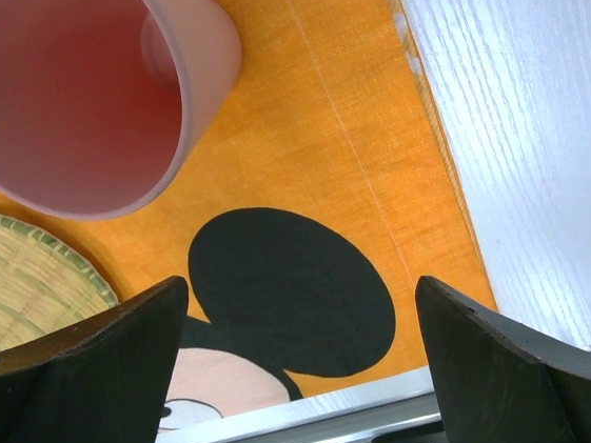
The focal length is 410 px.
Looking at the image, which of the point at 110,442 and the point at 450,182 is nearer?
the point at 110,442

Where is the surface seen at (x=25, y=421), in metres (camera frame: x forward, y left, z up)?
(0.065, 0.042, -0.031)

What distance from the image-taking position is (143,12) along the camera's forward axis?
8.99 inches

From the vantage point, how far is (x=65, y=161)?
157 mm

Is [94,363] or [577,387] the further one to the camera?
[94,363]

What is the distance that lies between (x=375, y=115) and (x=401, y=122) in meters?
0.02

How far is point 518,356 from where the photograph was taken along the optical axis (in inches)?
3.00

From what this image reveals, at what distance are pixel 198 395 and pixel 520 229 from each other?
0.969ft

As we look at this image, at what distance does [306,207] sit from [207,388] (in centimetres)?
19.9

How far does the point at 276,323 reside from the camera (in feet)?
1.04

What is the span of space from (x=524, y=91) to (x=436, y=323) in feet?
0.54

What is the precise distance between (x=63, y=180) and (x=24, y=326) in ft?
0.87

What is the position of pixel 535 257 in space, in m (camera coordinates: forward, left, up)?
(0.265, -0.159, -0.024)

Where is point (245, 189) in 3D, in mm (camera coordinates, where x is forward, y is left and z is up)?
(270, 32, 20)

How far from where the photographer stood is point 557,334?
0.953 feet

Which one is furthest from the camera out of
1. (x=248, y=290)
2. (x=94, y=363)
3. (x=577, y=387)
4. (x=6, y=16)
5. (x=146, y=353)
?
(x=248, y=290)

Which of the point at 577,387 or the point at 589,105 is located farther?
the point at 589,105

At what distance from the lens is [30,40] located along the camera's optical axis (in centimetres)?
15.9

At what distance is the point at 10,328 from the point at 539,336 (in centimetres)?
40.1

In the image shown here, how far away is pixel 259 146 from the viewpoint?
25.5cm

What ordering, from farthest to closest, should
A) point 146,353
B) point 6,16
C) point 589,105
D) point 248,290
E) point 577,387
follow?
point 248,290 > point 589,105 > point 6,16 > point 146,353 > point 577,387

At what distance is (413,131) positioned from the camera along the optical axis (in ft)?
0.78

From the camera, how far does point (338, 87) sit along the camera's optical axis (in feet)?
0.76
